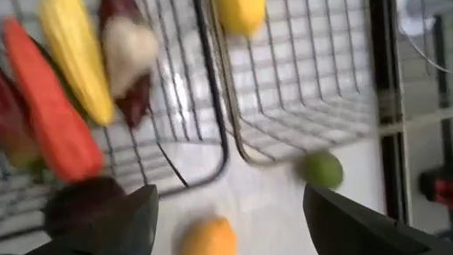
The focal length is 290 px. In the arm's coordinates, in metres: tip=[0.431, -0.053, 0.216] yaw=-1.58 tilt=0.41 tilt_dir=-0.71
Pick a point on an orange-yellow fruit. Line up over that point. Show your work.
Orange-yellow fruit: at (207, 248)
Going straight down, the gripper lands at: (158, 156)
Offset right in the image ≈ 0.049 m
Offset up in the image ≈ -0.099 m
Image right, in the arm's axes = (cos(yaw), sin(yaw)) = (cos(-1.58), sin(-1.58)) = (-0.009, -1.000)
Image up, in the arm's axes = (-sin(yaw), cos(yaw)) = (1.000, -0.009)
Move = offset right × image right + offset up × image up = 0.049 × (-0.009, -1.000) + (-0.099) × (1.000, -0.009) = (-0.099, -0.048) m
Goal = tip + move = (0.431, -0.053) + (-0.099, -0.048) = (0.332, -0.101) m
Distance to move = √((-0.099)² + (-0.048)²) = 0.110 m
Lined up to begin with (within 0.02 m)? 0.110 ≥ 0.02, so no
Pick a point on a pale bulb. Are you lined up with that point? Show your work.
Pale bulb: at (130, 46)
Going straight down, the gripper lands at: (158, 156)
Offset right in the image ≈ -0.033 m
Offset up in the image ≈ 0.094 m
Image right, in the arm's axes = (cos(yaw), sin(yaw)) = (cos(-1.58), sin(-1.58)) = (-0.009, -1.000)
Image up, in the arm's axes = (-sin(yaw), cos(yaw)) = (1.000, -0.009)
Move = offset right × image right + offset up × image up = -0.033 × (-0.009, -1.000) + 0.094 × (1.000, -0.009) = (0.094, 0.032) m
Goal = tip + move = (0.431, -0.053) + (0.094, 0.032) = (0.525, -0.021) m
Distance to move = √(0.094² + 0.032²) = 0.099 m
Lined up (within 0.02 m)? 0.099 ≥ 0.02, so no
